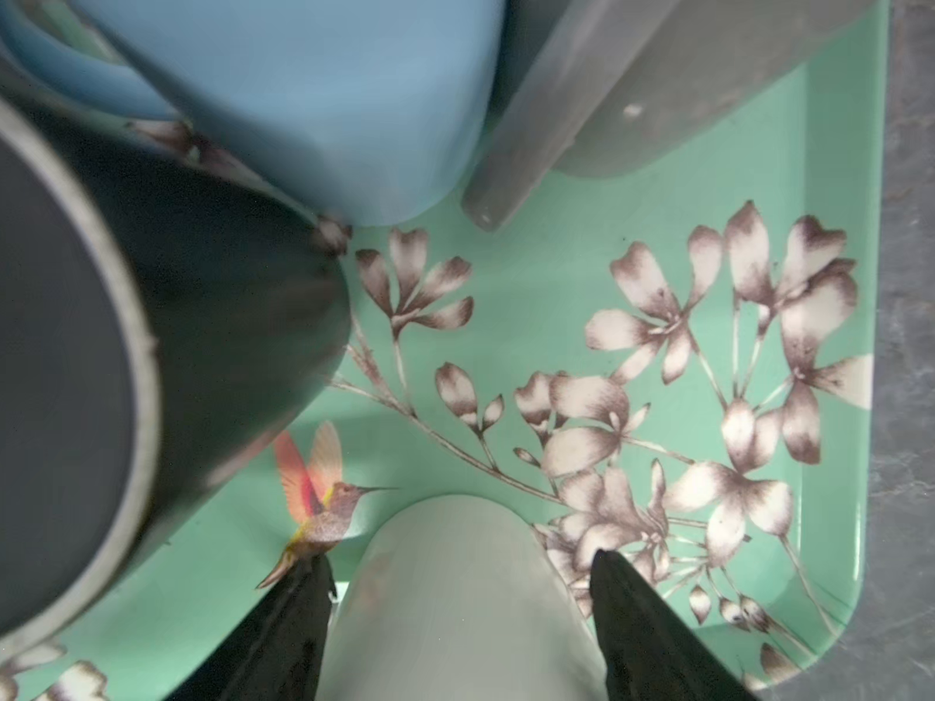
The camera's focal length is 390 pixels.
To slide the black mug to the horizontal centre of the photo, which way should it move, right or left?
right

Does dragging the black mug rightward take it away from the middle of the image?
no

